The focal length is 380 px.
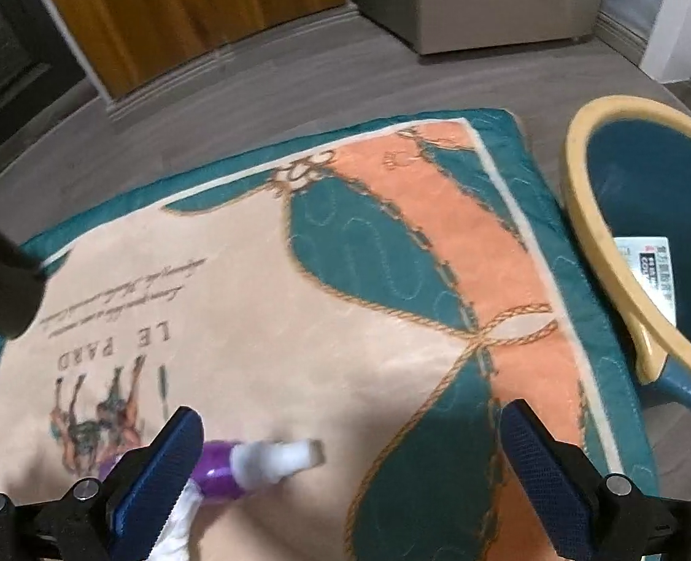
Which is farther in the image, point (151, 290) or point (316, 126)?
point (316, 126)

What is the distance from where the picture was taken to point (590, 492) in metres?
0.059

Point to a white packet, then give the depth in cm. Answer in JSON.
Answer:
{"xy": [653, 273], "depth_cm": 30.4}

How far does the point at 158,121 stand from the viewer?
74.6cm

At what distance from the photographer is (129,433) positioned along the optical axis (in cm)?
19.6

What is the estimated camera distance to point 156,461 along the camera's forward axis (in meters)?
0.077

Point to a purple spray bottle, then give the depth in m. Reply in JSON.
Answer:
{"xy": [229, 466], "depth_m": 0.154}

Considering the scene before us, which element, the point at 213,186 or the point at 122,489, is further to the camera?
the point at 213,186

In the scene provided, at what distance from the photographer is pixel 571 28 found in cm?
66.4

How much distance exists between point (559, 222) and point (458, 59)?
0.670 meters

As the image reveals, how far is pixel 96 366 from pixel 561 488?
274 millimetres

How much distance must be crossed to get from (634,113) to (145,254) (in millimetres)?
413

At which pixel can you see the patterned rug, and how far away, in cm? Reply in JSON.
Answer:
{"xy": [352, 298], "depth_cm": 21.5}

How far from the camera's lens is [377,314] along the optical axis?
208 millimetres

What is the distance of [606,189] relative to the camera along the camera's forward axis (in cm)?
30.4

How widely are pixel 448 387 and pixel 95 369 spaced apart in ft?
0.763

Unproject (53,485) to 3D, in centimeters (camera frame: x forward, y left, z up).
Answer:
(18.0, 21.3, -14.2)

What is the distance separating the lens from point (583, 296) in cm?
18.6

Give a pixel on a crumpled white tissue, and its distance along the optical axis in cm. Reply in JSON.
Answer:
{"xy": [165, 558], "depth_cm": 13.7}

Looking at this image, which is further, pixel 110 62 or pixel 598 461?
pixel 110 62

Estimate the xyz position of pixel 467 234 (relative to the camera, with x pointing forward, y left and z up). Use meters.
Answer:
(0.219, -0.074, 0.028)
